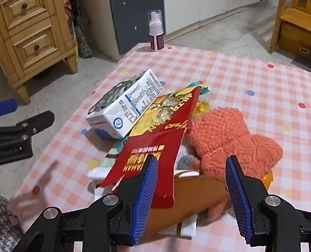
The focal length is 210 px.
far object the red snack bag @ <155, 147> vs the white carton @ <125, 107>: The white carton
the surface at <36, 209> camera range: 23.2 centimeters
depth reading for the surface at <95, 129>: 29.0 centimeters
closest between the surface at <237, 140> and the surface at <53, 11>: The surface at <237, 140>
